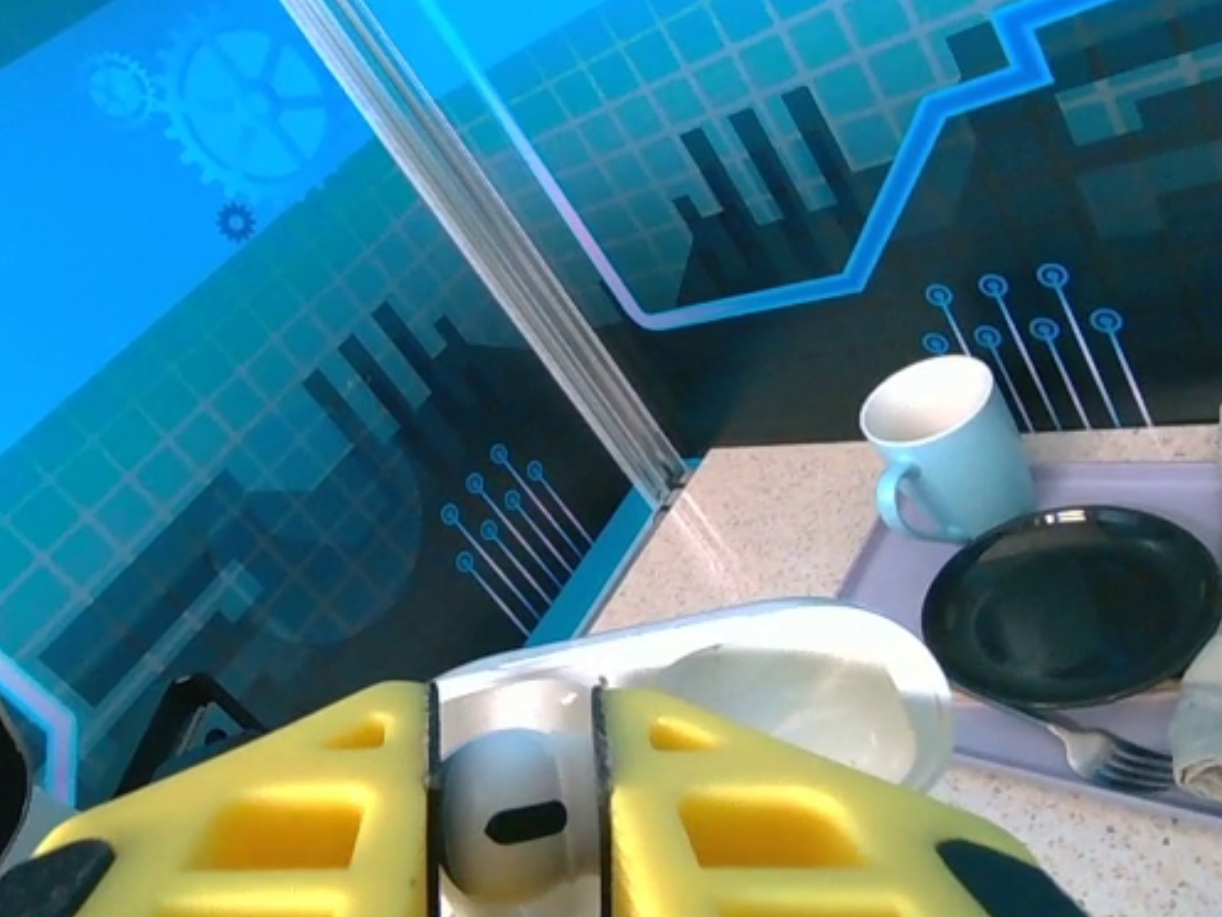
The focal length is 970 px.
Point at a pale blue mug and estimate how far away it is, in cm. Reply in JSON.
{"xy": [937, 442], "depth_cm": 56.7}
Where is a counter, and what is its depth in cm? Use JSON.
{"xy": [728, 548], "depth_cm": 77.6}
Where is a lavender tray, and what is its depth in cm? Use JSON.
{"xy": [895, 573], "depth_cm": 63.8}
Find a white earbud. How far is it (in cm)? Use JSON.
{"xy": [508, 814], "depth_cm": 8.4}
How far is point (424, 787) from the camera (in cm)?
7.1
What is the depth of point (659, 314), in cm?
83.1
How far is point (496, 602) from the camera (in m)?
0.842
